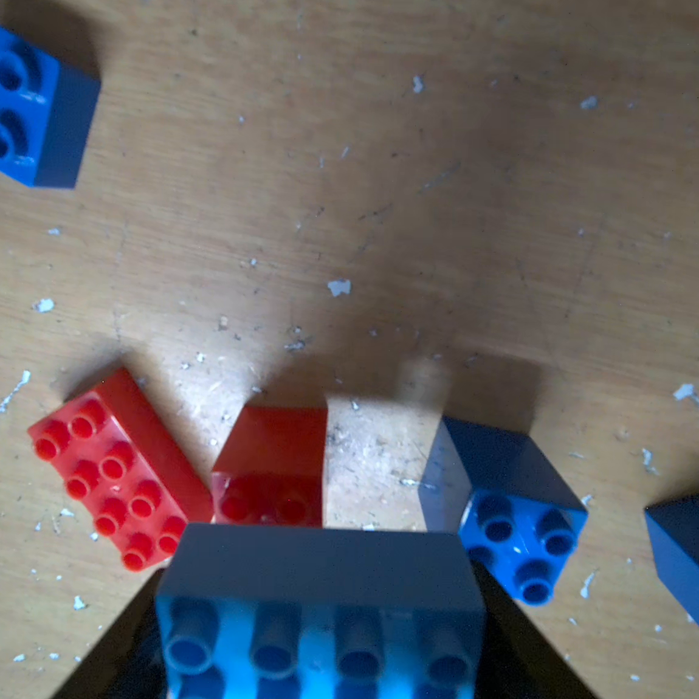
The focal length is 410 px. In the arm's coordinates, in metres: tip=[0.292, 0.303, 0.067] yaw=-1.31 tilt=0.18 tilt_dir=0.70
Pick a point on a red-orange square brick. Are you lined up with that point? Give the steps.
Red-orange square brick: at (268, 471)
Where the gripper would land: (305, 588)
Error right in the picture: about -0.012 m
Error up in the picture: about 0.014 m
Picture right, in the arm's axes = (cos(yaw), sin(yaw)) = (cos(-1.31), sin(-1.31)) = (0.258, -0.966)
Picture up, in the arm's axes = (-sin(yaw), cos(yaw)) = (0.966, 0.258)
Move = error right * picture right + error up * picture up = -0.012 * (0.258, -0.966) + 0.014 * (0.966, 0.258) = (0.010, 0.015) m
New position = tip + move = (0.292, 0.303) + (0.010, 0.015) = (0.302, 0.318) m
Distance to move = sqrt(0.010^2 + 0.015^2) = 0.018 m
Lined up (within 0.02 m)? 0.018 < 0.02, so yes
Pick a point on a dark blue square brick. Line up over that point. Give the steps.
Dark blue square brick: at (514, 516)
Where the gripper would land: (305, 588)
Error right in the picture: about 0.054 m
Error up in the picture: about 0.007 m
Picture right, in the arm's axes = (cos(yaw), sin(yaw)) = (cos(-1.31), sin(-1.31)) = (0.258, -0.966)
Picture up, in the arm's axes = (-sin(yaw), cos(yaw)) = (0.966, 0.258)
Move = error right * picture right + error up * picture up = 0.054 * (0.258, -0.966) + 0.007 * (0.966, 0.258) = (0.021, -0.050) m
New position = tip + move = (0.292, 0.303) + (0.021, -0.050) = (0.313, 0.253) m
Distance to move = sqrt(0.021^2 + (-0.050)^2) = 0.054 m
Lined up before the move (within 0.02 m)? 0.054 >= 0.02, so no
